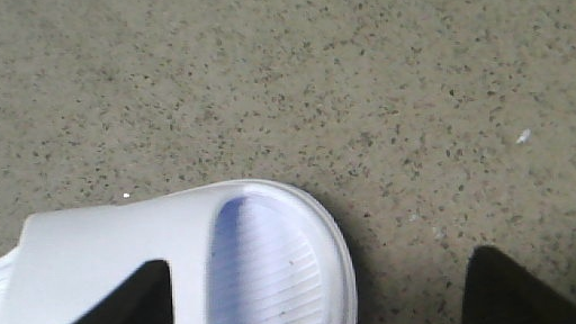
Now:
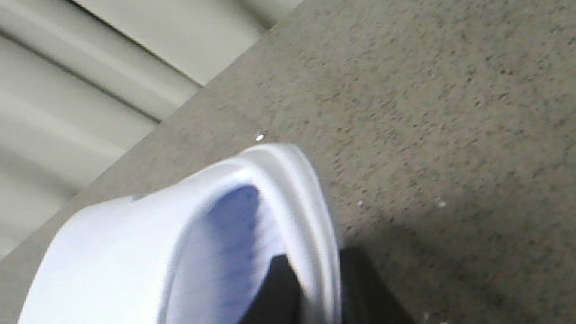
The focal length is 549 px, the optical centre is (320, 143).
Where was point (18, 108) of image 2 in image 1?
out of view
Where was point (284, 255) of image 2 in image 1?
moved
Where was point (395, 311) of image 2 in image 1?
on the gripper
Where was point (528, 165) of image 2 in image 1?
[322, 38]
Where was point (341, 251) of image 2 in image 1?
on the gripper
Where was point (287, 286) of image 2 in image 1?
on the gripper
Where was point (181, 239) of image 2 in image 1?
moved
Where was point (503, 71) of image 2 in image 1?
out of view
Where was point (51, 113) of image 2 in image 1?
out of view
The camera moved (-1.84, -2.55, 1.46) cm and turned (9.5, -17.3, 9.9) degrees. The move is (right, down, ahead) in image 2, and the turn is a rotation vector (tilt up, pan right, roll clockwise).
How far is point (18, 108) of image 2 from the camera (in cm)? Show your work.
Match in image 1: out of view, so can't triangulate
Estimated depth ≈ 58.6 cm
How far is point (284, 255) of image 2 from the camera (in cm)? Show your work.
Match in image 1: it moved, so can't triangulate
Estimated depth ≈ 11.2 cm
